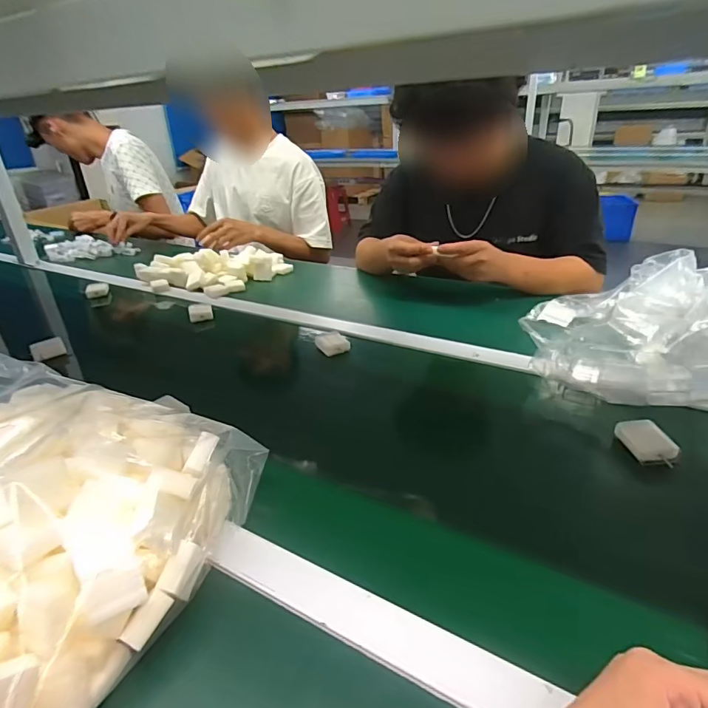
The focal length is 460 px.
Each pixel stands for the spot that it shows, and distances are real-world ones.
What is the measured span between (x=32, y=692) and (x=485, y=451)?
3.102 ft

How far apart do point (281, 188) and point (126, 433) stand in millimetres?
977

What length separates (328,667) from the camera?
42.0 centimetres

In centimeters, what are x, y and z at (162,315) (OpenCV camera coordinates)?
(-66.0, -13.4, 158.4)

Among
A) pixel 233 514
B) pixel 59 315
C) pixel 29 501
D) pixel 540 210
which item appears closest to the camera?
pixel 29 501

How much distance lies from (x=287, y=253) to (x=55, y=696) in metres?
1.092

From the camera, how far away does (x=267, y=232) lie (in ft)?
3.965

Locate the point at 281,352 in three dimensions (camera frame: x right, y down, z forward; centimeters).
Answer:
(-24.2, -0.4, 153.0)

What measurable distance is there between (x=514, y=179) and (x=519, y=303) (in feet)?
0.834

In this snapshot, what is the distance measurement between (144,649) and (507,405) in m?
0.891

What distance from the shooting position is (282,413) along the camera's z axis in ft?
5.103

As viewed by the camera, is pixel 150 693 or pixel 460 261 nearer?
pixel 150 693

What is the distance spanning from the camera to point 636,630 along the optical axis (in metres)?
0.326

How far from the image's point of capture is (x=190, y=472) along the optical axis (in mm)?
413

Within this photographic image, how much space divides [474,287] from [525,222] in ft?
0.576

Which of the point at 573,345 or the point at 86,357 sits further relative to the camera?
the point at 86,357

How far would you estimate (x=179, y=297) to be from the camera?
39.54 inches

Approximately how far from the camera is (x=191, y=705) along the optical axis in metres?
0.357

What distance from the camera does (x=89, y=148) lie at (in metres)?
1.536

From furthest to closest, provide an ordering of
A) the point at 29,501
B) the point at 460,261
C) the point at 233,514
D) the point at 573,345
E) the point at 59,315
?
the point at 59,315 → the point at 460,261 → the point at 573,345 → the point at 233,514 → the point at 29,501

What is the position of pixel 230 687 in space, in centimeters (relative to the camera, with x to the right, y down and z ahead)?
(-10.1, 27.4, 37.7)

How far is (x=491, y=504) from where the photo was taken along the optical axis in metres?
1.047

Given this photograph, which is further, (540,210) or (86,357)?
(86,357)
